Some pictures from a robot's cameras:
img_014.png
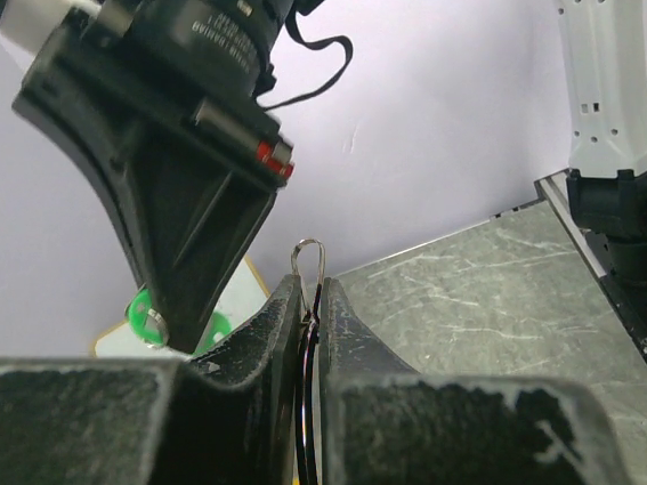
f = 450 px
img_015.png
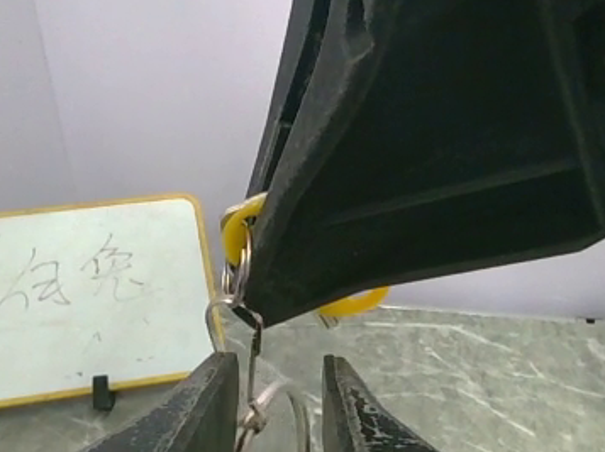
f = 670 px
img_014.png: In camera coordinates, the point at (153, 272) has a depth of 177 millimeters.
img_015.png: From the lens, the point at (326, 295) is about 146 millimeters away.
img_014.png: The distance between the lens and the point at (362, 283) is 759 millimeters.
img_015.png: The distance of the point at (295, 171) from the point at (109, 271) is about 566 millimeters.
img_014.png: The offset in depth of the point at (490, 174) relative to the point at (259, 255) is -157 millimeters.
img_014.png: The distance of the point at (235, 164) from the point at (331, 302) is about 93 millimeters.
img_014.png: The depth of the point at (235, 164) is 187 millimeters.
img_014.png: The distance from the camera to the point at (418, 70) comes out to 674 millimeters.
